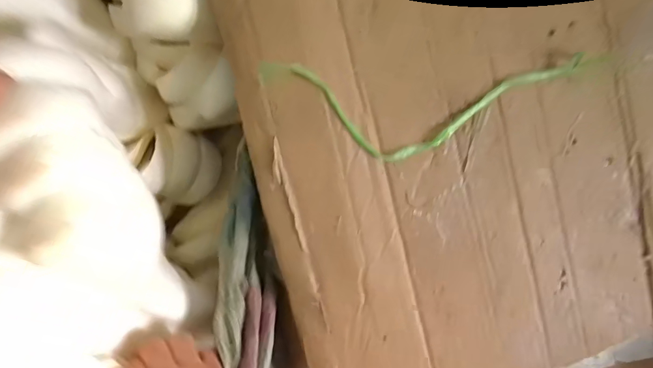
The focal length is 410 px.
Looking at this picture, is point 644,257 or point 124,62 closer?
point 644,257

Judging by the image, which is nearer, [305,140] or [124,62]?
[305,140]

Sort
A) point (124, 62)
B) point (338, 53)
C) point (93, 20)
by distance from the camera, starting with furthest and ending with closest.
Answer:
point (124, 62), point (93, 20), point (338, 53)

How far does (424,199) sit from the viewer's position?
37.2 cm

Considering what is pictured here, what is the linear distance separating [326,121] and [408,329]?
210 mm

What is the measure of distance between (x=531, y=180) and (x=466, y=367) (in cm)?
19.1

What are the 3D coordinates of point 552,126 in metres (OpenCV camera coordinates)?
(0.209, -0.053, 0.374)

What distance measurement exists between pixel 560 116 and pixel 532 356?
0.765 feet

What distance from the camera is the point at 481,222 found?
37.8cm

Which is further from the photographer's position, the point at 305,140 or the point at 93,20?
the point at 93,20

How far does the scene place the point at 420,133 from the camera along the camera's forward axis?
1.186ft

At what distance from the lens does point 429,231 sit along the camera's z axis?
0.376 metres

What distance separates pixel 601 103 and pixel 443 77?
14.7 cm

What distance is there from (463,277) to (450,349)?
7.3cm

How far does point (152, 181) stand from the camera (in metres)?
0.477

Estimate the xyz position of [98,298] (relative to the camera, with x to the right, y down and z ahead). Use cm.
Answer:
(-17.9, 9.0, 31.9)

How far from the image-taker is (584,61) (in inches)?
13.94

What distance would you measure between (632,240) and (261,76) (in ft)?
1.251

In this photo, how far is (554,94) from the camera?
36.9 cm

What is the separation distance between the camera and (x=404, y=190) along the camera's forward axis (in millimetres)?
371

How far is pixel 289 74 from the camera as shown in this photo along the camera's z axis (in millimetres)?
350

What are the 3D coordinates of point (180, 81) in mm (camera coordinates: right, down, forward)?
(-159, -111, 441)

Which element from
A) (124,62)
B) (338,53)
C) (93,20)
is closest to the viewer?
(338,53)
